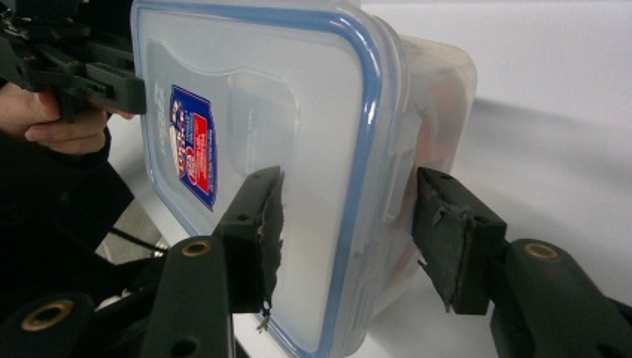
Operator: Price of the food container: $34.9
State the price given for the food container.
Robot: It costs $34.9.
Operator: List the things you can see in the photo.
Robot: A plastic container with a label, black gripper jaws, a person's hand, another black device and a white surface are in view.
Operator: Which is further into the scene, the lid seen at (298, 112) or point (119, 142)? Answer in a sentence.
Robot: In terms of distance to the camera, between the lid seen at (298, 112) and point (119, 142) the larger belongs to point (119, 142).
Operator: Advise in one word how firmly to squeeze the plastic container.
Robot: Gently
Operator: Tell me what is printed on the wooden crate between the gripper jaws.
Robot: It isn't a wooden crate but a clear plastic container, with a blue and red label on its lid.
